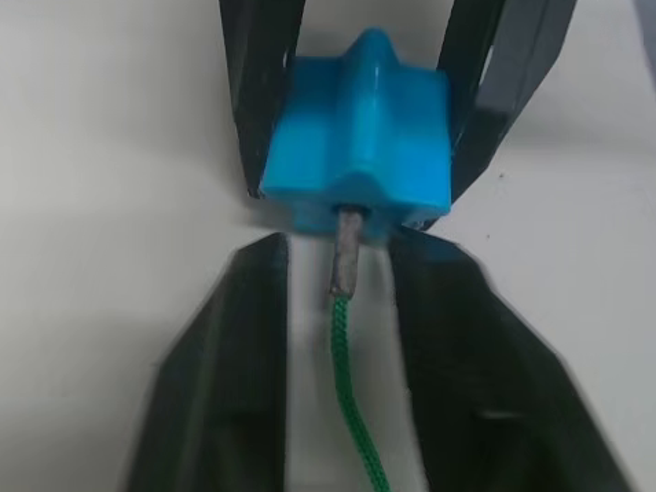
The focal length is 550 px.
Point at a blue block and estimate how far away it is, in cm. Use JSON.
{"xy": [361, 136], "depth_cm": 8.7}
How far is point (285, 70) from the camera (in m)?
0.091
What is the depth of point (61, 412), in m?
0.092
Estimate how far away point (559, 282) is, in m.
0.112
